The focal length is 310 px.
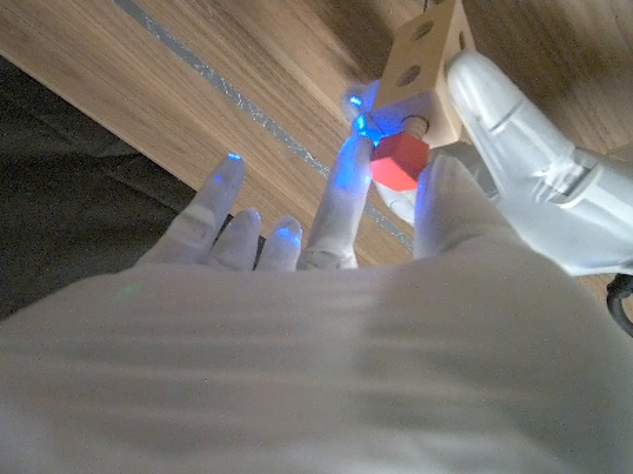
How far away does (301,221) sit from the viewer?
52.7cm

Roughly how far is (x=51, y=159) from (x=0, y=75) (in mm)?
128

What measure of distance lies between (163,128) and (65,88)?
0.524ft

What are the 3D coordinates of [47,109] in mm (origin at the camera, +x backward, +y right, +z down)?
(-432, -417, -183)

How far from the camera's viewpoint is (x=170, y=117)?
1.340 ft

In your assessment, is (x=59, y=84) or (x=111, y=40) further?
(x=59, y=84)

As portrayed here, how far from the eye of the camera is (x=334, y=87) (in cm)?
30.8

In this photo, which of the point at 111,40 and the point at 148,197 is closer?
the point at 111,40

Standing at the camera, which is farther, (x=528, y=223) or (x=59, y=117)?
(x=59, y=117)

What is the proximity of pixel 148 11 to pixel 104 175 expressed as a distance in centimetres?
27.4

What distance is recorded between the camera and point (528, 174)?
0.142 m

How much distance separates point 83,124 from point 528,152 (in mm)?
579

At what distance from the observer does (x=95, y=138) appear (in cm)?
46.7

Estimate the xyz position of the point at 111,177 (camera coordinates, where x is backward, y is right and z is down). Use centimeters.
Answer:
(-47.2, -34.1, -9.2)

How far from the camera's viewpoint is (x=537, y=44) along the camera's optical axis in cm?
24.0

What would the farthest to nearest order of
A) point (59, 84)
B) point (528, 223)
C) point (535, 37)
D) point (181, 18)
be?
point (59, 84)
point (181, 18)
point (535, 37)
point (528, 223)

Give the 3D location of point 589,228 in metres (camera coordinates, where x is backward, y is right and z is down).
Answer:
(-0.152, 0.119, -0.003)

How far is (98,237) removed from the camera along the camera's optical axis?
0.443 m

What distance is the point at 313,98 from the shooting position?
0.325m

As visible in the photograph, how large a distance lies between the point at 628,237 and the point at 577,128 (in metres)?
0.169

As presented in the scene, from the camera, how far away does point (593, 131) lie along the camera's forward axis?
0.279 m

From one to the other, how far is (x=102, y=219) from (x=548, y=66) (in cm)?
55.3

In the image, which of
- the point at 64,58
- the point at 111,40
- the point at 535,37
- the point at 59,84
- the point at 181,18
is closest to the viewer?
the point at 535,37
